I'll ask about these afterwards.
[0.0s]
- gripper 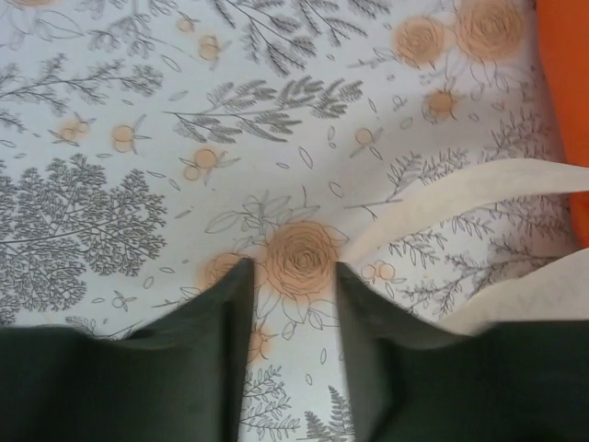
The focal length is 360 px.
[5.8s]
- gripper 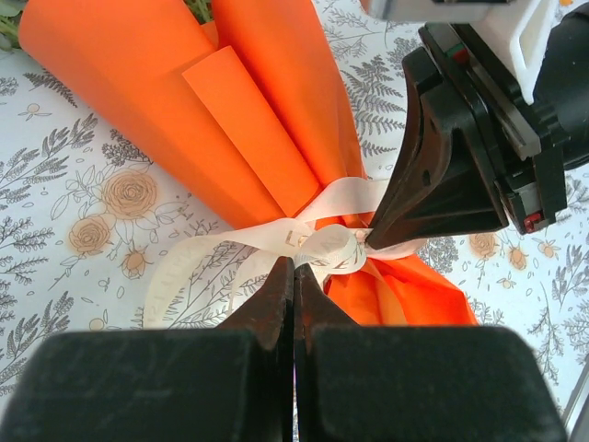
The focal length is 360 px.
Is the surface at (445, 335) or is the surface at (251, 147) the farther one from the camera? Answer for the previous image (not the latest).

The surface at (251, 147)

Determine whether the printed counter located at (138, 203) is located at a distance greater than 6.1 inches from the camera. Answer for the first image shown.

Yes

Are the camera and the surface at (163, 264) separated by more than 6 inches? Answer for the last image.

Yes

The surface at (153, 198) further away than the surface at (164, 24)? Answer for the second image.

Yes

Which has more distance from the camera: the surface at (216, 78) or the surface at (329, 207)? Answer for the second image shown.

The surface at (329, 207)

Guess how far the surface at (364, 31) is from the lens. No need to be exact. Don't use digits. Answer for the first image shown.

Eight inches

